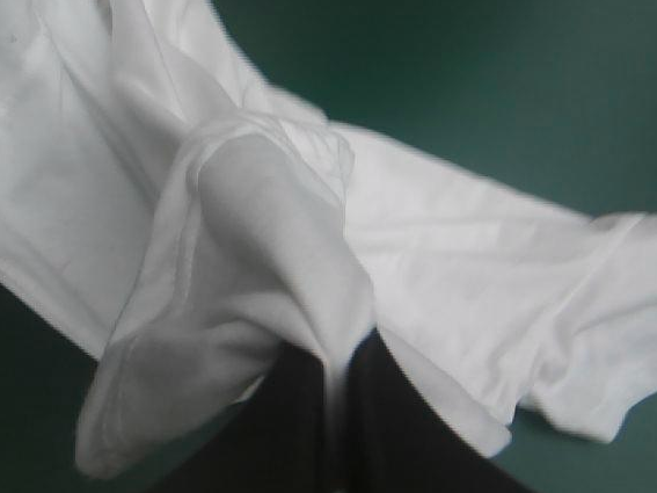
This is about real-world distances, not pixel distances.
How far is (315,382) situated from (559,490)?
314 mm

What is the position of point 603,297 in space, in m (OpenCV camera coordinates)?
(0.178, 0.033, 0.377)

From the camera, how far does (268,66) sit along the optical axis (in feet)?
1.367

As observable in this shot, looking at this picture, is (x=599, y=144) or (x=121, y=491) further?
(x=599, y=144)

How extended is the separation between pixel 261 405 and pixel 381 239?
0.294 m

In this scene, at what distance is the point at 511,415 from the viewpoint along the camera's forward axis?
34.9 cm

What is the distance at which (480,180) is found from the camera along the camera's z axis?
402mm

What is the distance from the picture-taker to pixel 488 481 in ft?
0.223

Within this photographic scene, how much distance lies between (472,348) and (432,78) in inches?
7.93

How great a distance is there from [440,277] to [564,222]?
0.333 feet

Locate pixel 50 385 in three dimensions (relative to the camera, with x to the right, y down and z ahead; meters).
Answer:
(-0.160, 0.080, 0.338)

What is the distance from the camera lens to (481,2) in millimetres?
451

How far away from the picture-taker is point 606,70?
0.442 metres

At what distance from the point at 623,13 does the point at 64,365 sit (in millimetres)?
488

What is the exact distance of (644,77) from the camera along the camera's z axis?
1.456ft

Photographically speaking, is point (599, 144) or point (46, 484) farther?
point (599, 144)

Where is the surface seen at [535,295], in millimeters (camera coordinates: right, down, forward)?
(134, 31, 375)

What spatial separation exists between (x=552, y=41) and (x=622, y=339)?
0.233 metres

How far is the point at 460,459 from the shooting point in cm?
7.3

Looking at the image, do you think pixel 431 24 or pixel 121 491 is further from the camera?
pixel 431 24

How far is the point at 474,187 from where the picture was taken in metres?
0.400
